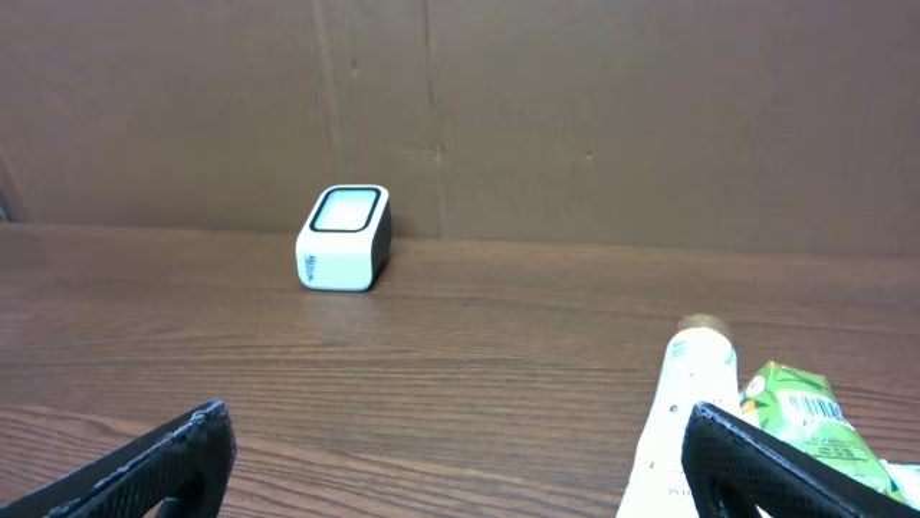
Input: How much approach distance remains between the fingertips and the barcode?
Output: 139 millimetres
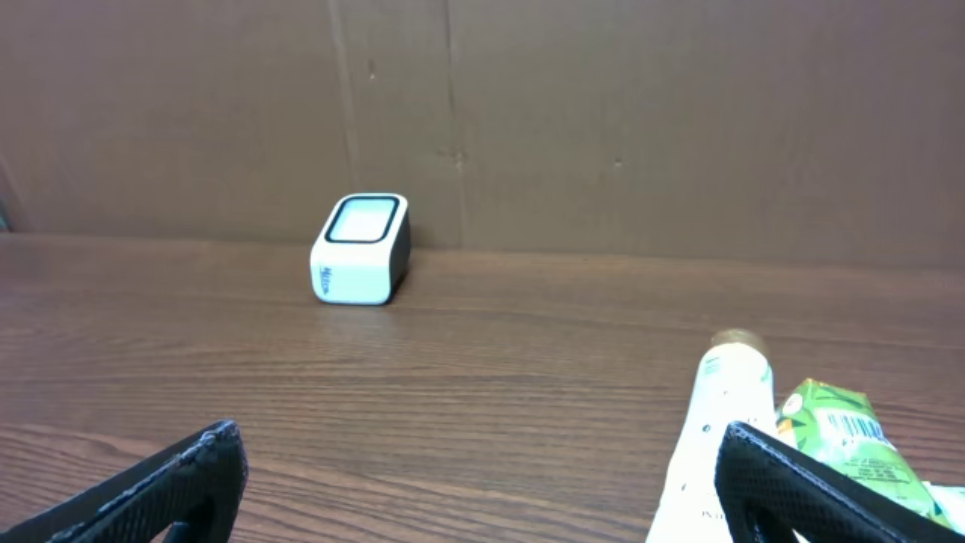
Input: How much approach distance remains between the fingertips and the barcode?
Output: 138 millimetres
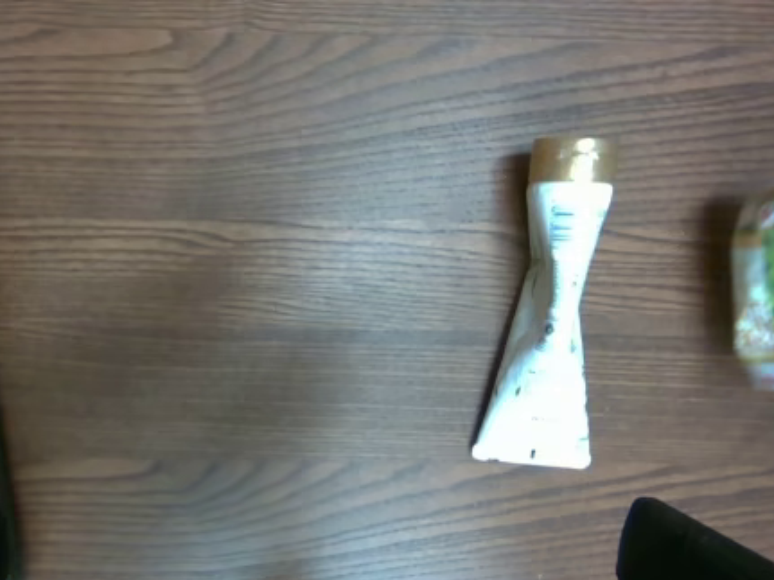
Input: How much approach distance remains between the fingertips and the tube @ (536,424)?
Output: 237 millimetres
